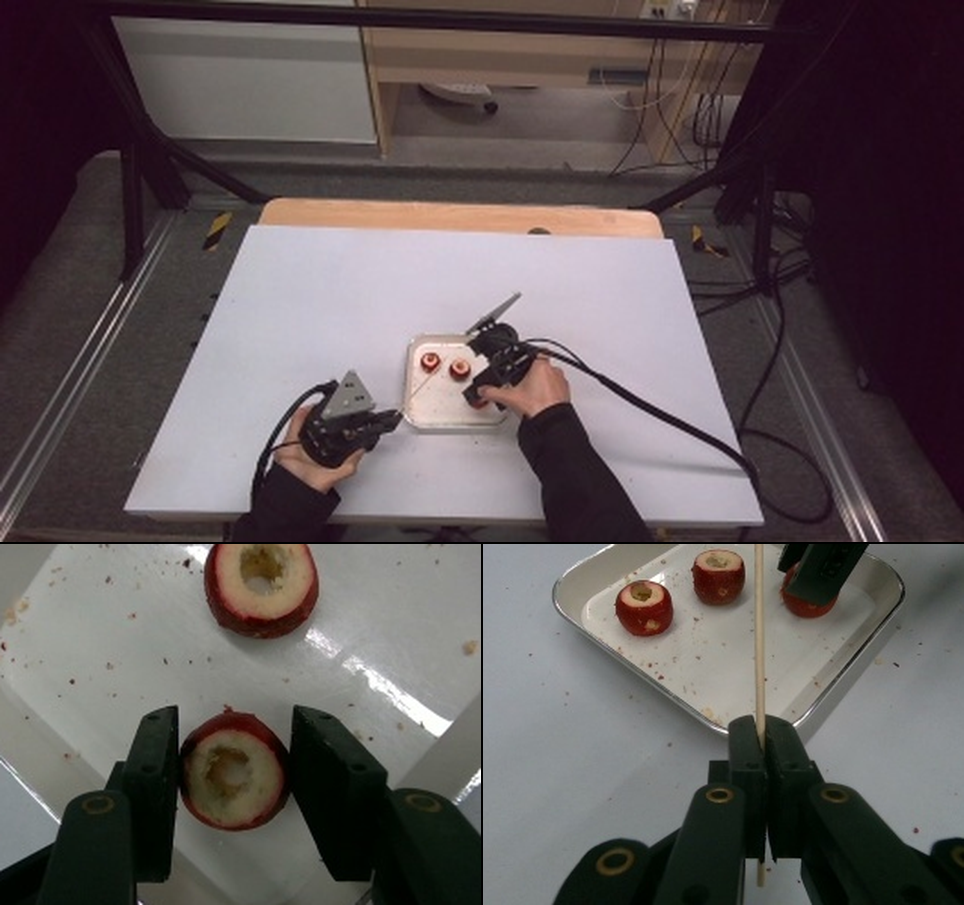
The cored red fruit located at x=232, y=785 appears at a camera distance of 8.9cm.
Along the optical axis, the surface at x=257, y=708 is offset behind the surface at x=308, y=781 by 3.1cm.
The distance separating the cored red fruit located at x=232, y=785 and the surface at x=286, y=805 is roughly 3.4cm.
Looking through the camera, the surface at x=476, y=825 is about 11.4cm away.
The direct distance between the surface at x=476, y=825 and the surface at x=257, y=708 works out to 6.6cm.
